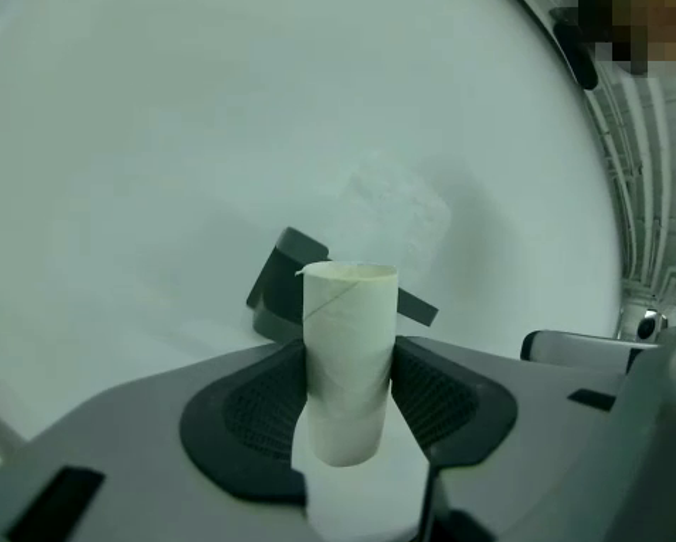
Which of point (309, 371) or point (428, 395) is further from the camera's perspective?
point (309, 371)

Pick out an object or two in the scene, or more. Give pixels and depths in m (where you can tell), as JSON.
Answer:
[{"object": "holder", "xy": [281, 291]}, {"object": "tube", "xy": [347, 348], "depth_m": 0.085}]

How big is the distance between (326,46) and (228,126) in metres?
0.186

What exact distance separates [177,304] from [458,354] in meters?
0.263

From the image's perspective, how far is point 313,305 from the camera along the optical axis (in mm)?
87

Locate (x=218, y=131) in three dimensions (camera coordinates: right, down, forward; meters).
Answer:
(-0.136, -0.152, 0.191)

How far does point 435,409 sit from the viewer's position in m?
0.067

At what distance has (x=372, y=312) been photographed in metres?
0.083

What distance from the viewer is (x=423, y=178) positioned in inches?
10.99

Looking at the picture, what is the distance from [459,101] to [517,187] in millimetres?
226

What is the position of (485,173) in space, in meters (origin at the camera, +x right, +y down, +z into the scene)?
(0.272, -0.171, 0.318)

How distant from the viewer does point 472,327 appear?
359 millimetres

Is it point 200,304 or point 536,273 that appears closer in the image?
point 200,304

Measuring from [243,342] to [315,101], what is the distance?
0.308 meters

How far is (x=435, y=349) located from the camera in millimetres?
78

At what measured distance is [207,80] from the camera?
0.563ft

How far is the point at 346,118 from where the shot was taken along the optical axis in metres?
0.231
